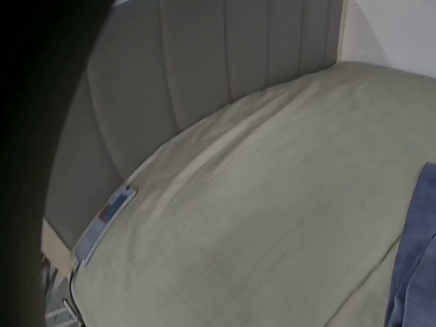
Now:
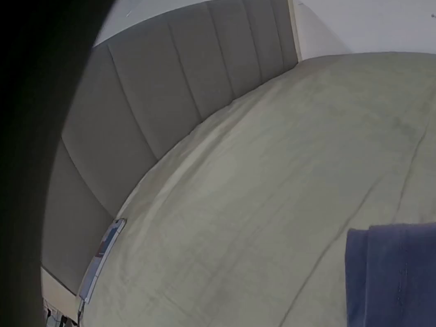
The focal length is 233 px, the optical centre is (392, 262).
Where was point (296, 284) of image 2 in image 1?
[321, 321]
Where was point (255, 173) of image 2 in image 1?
[286, 188]
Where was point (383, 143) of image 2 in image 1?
[412, 192]
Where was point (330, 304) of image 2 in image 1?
out of view
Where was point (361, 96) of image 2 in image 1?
[396, 128]
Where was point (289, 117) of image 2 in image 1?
[324, 131]
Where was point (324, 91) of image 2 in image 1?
[360, 109]
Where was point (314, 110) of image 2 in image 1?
[350, 130]
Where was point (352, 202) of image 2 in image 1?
[379, 251]
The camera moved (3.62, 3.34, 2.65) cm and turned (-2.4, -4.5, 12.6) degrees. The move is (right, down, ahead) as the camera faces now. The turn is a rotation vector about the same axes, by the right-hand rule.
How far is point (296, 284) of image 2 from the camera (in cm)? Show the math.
In image 1: (321, 321)
Lens distortion: too large to triangulate
Depth ~ 15.6 cm
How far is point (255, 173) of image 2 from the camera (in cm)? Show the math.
In image 1: (286, 188)
Lens distortion: too large to triangulate
Depth ~ 23.0 cm
